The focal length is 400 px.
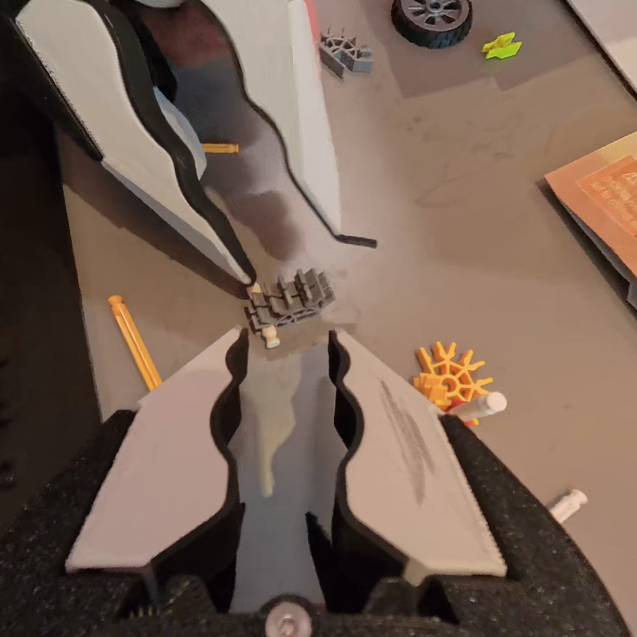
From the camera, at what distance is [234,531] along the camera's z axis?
67mm

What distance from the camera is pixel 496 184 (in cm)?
21.7

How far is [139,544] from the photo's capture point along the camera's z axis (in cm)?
5.8

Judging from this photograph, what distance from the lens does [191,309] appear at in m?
0.172

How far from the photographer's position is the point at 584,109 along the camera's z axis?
0.797 feet

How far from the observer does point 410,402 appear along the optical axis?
0.098 meters

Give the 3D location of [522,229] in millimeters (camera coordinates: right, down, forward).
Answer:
(97, -40, 208)

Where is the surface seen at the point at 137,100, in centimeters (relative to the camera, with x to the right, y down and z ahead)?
(-5.9, -6.7, 13.4)

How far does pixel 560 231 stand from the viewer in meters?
0.209

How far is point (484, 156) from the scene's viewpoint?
223mm

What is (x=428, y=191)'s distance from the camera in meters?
0.211

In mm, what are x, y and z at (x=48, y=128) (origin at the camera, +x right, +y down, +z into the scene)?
(-130, -87, 193)

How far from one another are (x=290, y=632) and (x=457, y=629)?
22 mm

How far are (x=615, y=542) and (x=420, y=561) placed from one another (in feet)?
0.475
